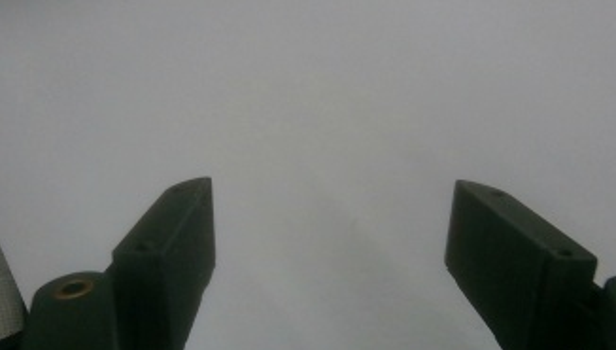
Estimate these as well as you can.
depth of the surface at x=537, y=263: 7 centimeters.
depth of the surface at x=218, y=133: 25 centimeters.
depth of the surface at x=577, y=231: 22 centimeters.
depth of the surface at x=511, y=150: 25 centimeters.
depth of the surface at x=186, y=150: 25 centimeters.
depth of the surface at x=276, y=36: 30 centimeters.
